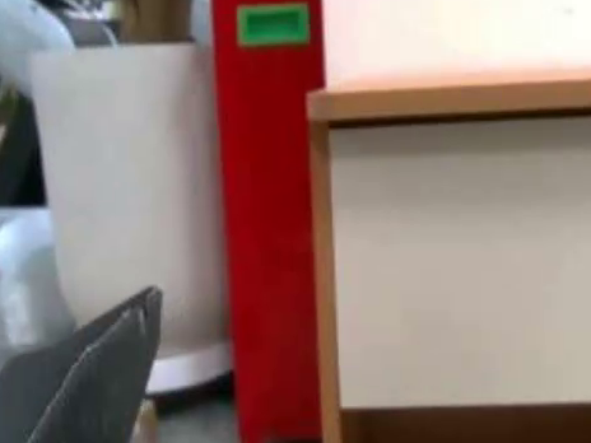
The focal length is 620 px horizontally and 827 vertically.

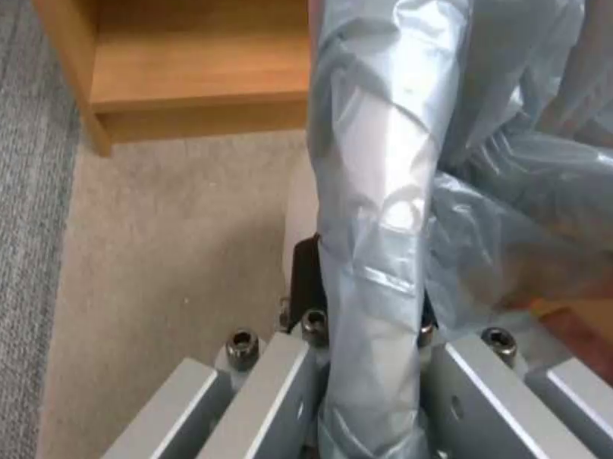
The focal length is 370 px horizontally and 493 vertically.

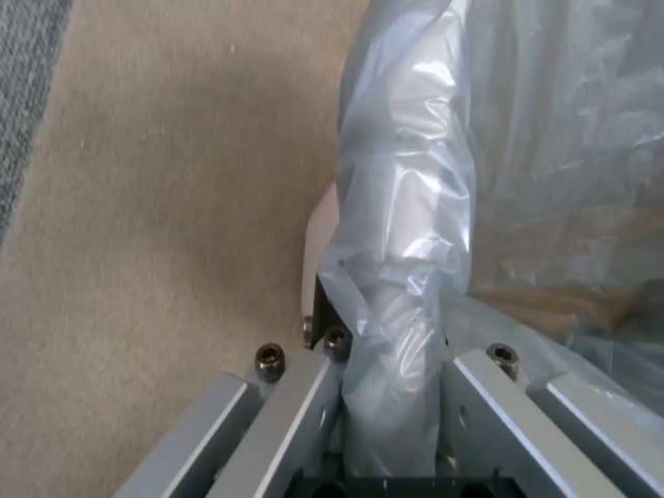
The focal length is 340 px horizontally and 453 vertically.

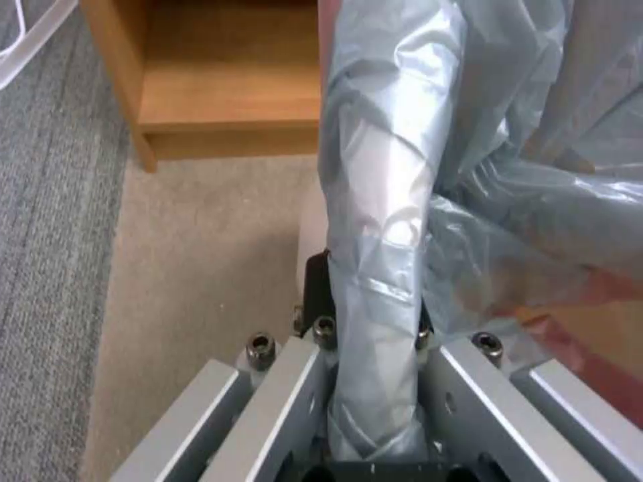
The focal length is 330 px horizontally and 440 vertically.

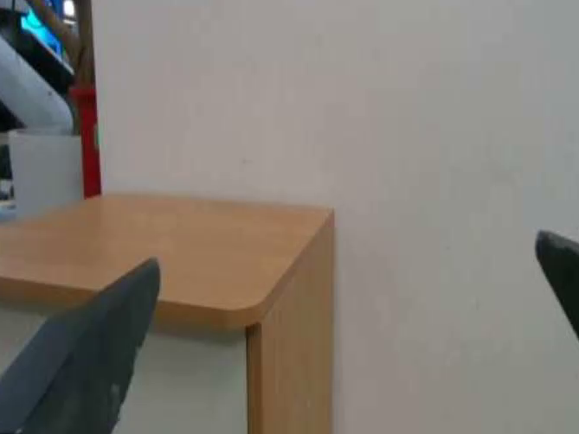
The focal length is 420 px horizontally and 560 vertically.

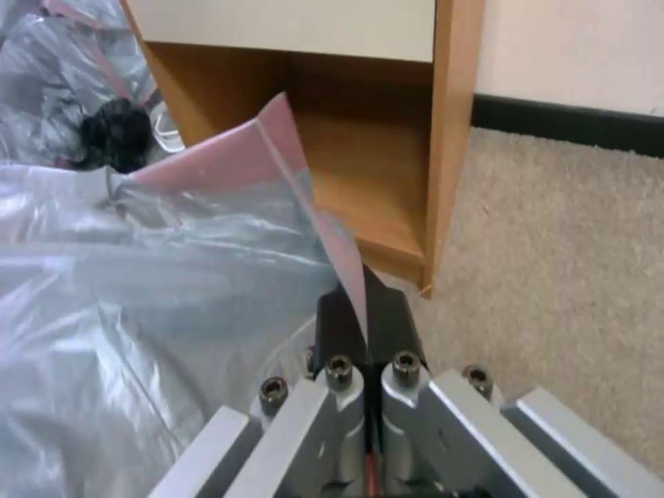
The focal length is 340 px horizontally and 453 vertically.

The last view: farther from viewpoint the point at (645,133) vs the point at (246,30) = the point at (645,133)
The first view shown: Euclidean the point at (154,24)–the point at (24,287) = 51 centimeters
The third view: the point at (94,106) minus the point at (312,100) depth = -6 centimeters
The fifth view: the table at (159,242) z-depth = 49 centimeters
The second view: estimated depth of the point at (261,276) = 44 centimeters
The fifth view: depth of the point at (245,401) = 36 centimeters
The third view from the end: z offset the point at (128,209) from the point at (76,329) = 6 centimeters
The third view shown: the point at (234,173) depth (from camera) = 33 centimeters
